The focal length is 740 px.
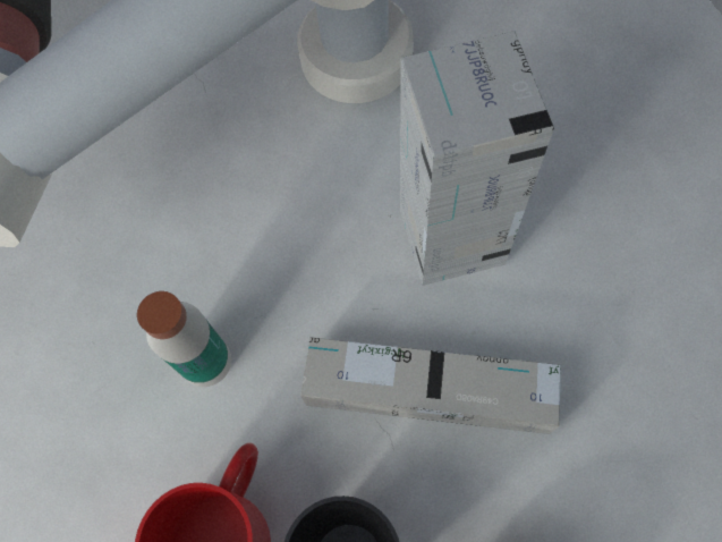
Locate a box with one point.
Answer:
(432, 386)

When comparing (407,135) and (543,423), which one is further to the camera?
(543,423)

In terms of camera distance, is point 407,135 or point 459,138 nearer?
point 459,138

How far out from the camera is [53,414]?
23.56 inches

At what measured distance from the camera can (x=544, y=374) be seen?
55.3 centimetres

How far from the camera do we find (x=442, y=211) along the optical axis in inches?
19.60

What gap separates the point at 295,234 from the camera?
0.648 m

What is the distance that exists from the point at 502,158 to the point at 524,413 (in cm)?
20.0

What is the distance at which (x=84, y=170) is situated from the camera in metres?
0.682

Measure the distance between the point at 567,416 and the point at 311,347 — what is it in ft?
0.682

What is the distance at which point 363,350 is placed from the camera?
56.7 centimetres

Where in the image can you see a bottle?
[184,339]

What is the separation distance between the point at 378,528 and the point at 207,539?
13.4 cm

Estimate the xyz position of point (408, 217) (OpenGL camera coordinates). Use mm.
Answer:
(39, 44, -603)

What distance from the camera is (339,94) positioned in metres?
0.681

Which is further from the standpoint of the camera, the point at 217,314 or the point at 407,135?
the point at 217,314

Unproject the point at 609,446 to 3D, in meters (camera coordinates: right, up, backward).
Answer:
(0.191, -0.135, -0.569)

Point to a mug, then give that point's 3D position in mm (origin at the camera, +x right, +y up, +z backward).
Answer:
(209,509), at (-116, -181, -561)

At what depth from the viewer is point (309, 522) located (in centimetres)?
50.1

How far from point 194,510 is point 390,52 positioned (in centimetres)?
42.5
